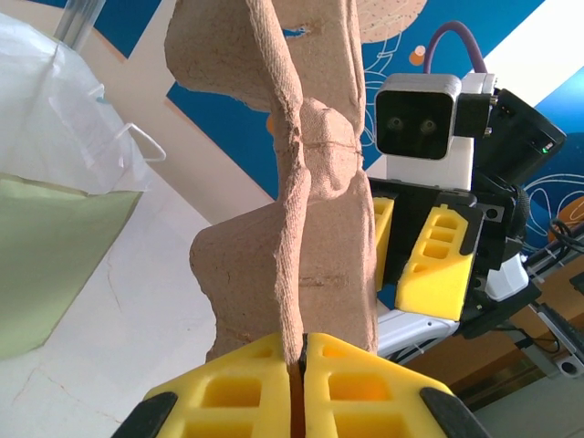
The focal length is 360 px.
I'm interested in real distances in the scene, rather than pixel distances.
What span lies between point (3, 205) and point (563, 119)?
79.7 cm

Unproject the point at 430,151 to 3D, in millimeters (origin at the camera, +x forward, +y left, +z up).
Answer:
(209, -80, 39)

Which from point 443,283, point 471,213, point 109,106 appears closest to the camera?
point 443,283

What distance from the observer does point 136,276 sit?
56.5cm

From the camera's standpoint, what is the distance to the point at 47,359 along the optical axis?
40.4cm

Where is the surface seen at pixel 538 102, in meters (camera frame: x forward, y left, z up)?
(0.630, -0.437, 0.205)

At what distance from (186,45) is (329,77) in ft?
0.158

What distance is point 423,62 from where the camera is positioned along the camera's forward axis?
62.6 centimetres

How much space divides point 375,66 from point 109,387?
65.7cm

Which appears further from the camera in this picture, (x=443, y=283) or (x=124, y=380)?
(x=124, y=380)

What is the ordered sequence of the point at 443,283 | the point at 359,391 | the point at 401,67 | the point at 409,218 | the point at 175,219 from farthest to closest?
1. the point at 175,219
2. the point at 401,67
3. the point at 409,218
4. the point at 443,283
5. the point at 359,391

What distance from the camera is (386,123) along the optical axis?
8.28 inches

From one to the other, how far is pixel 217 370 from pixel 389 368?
3.4cm

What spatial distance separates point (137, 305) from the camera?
531mm

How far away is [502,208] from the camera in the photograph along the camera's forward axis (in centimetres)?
20.7

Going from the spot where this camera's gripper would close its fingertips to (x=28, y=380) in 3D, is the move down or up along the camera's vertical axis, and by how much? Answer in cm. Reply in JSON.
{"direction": "down", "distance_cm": 13.8}

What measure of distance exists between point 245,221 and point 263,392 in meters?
0.049

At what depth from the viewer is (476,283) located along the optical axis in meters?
0.226

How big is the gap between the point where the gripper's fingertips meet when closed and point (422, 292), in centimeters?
8.5

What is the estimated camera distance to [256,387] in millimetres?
69

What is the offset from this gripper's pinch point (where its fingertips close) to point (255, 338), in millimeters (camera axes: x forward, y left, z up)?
(8, 12, 1)

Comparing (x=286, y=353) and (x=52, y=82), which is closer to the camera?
(x=286, y=353)

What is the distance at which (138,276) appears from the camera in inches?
22.31

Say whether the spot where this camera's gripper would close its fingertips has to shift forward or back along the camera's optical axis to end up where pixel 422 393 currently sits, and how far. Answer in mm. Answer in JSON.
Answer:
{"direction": "back", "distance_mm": 32}

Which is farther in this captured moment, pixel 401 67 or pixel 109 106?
pixel 401 67

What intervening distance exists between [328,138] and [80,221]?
0.772 ft

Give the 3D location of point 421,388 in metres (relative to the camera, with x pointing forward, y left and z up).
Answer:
(0.063, -0.023, -0.030)
